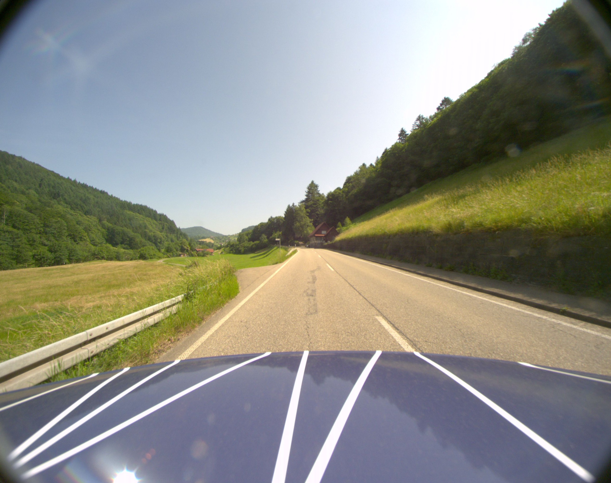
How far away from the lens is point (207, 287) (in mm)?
6036

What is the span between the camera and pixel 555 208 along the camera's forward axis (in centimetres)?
647

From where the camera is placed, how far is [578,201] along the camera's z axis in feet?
20.0

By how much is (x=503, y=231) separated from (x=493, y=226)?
0.59 meters

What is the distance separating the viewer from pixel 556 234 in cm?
603

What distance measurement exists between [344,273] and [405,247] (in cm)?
645

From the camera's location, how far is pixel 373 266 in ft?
48.1

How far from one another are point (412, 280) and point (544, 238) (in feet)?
13.6

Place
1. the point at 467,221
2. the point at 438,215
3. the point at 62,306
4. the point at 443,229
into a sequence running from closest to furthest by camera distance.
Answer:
1. the point at 467,221
2. the point at 443,229
3. the point at 438,215
4. the point at 62,306

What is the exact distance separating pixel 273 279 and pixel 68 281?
68331 millimetres

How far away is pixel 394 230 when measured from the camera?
56.2ft

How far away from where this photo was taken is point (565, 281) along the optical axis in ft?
18.4

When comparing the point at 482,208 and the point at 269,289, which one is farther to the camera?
the point at 482,208

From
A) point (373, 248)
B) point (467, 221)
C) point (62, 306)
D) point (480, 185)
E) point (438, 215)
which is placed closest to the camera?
point (467, 221)

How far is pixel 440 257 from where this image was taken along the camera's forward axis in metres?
11.0

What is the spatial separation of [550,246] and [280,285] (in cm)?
855

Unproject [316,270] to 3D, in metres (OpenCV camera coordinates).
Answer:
(0.58, 1.61, 12.76)

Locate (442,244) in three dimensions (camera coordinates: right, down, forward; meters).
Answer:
(7.02, 0.02, 11.12)

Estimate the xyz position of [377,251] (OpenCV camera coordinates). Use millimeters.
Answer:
(6985, 738, 21109)

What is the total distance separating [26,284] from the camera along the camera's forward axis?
166 ft

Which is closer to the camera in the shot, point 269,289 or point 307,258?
point 269,289

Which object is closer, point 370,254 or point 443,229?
point 443,229

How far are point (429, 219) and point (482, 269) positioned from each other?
16.5 feet
